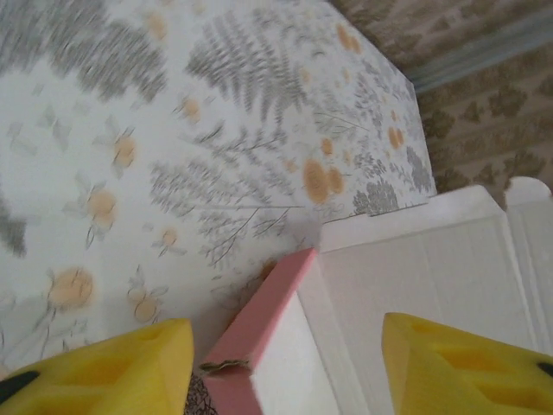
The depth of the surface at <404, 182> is 22.2 inches.
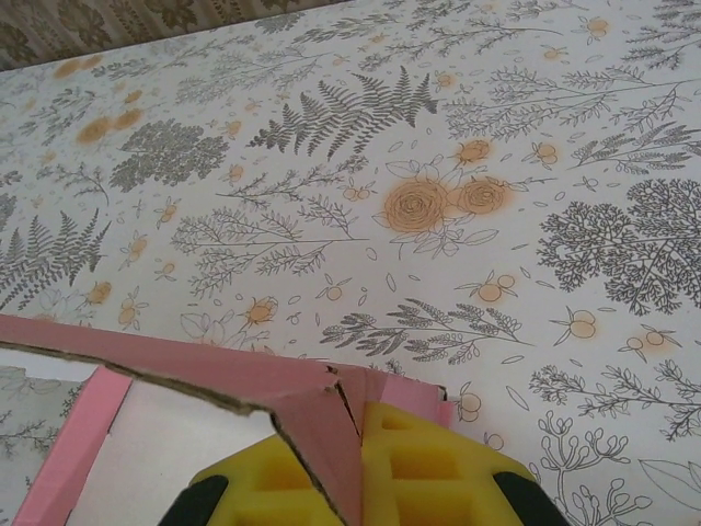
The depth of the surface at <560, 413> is 7.6 inches.
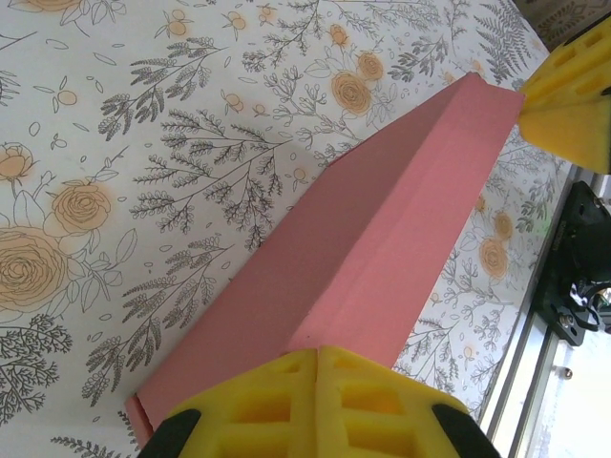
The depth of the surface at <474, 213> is 13.9 inches.
